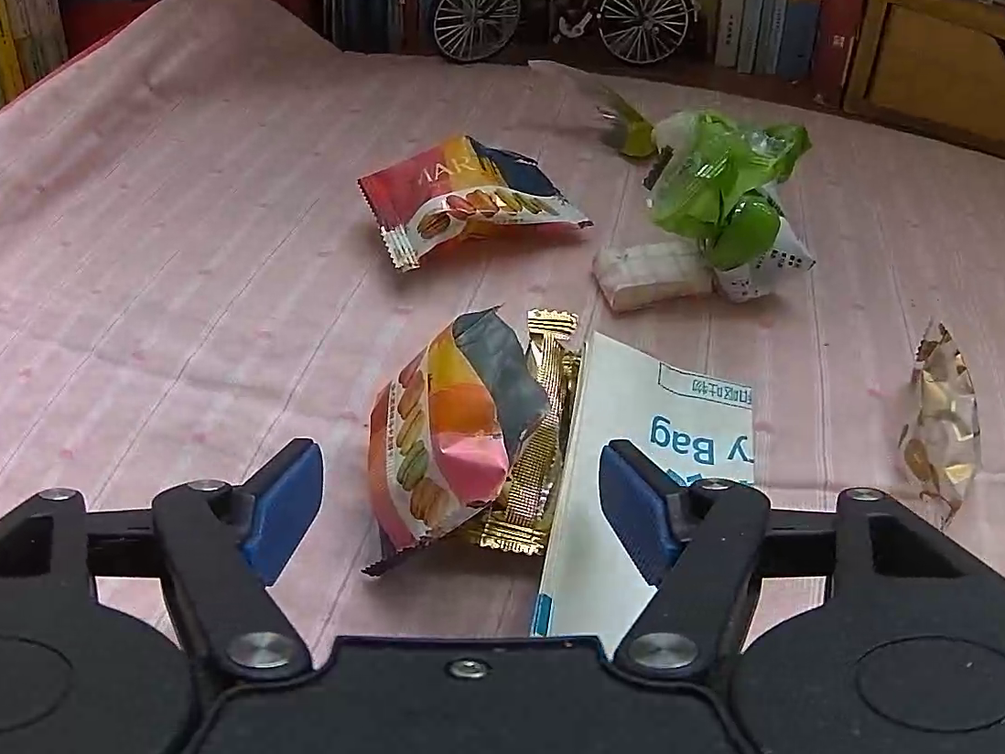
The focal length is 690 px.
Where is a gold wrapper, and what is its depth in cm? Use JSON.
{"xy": [941, 438], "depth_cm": 17.6}
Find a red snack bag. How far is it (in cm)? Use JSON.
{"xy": [459, 190], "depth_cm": 26.2}
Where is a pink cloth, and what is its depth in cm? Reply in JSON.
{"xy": [143, 285], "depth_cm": 26.5}
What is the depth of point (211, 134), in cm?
36.0
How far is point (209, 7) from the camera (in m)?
0.40
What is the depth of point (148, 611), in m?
0.16
